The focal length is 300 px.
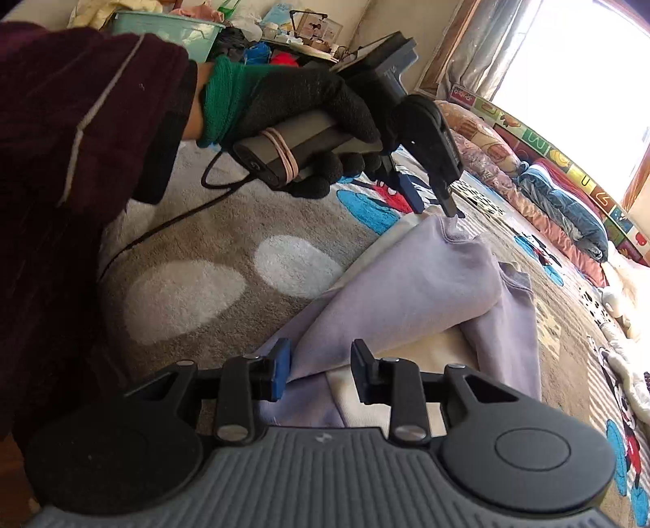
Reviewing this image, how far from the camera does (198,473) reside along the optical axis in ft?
0.140

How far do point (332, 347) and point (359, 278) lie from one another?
65mm

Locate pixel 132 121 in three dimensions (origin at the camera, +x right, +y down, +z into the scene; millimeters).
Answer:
(-107, -87, 132)

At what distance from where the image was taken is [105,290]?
0.169 meters

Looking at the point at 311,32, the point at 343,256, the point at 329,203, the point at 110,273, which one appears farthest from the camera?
the point at 311,32

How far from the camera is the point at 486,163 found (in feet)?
3.855

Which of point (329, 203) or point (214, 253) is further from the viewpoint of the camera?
point (329, 203)

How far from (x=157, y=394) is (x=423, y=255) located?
9.58 inches

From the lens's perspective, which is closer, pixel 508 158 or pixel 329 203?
pixel 329 203

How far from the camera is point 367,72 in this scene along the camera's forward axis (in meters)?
0.191

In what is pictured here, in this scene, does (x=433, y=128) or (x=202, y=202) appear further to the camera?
(x=202, y=202)

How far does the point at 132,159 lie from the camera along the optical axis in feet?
0.466

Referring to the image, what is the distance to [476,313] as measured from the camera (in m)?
0.239

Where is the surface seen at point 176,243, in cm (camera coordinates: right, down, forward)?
(-10.6, -2.2, 20.4)

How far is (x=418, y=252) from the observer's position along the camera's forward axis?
266 mm

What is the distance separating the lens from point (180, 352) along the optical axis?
0.502 ft

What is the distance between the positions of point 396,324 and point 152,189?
0.188m

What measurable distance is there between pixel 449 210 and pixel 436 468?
286 millimetres

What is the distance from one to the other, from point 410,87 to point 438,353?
211.5 cm

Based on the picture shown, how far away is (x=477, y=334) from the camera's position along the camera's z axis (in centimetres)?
22.6

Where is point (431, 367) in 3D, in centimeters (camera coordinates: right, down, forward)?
(7.7, 6.5, 19.6)

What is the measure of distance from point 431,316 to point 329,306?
82mm

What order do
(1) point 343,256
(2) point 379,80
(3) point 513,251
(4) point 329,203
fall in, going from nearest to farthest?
(2) point 379,80 < (1) point 343,256 < (4) point 329,203 < (3) point 513,251
